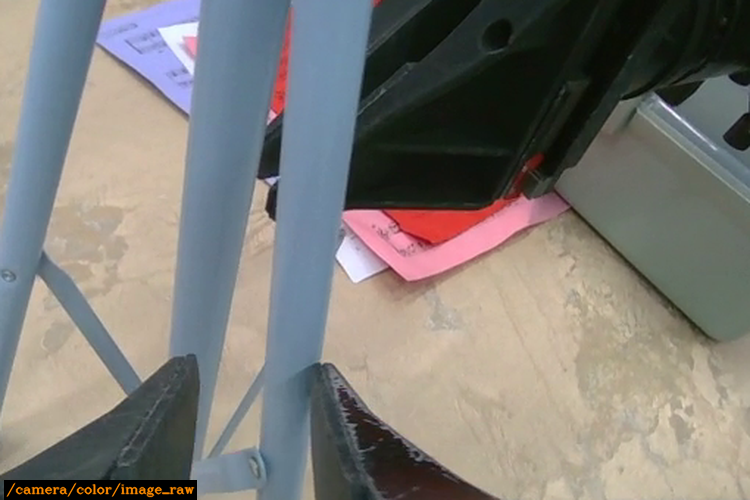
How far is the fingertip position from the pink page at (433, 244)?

It's 13.2in.

